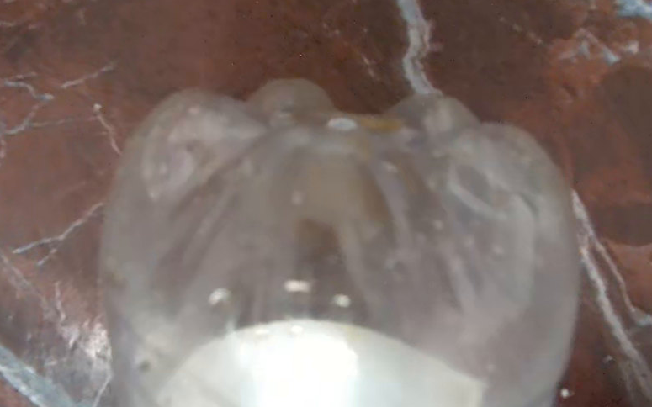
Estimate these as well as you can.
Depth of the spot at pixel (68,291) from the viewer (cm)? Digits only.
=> 11.8
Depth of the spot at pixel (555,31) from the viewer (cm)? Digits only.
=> 10.6
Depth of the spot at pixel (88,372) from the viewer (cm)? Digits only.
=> 12.4
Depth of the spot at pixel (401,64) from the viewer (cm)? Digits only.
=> 10.7
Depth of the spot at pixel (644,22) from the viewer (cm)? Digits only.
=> 10.6
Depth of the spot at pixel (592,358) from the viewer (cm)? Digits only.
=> 12.6
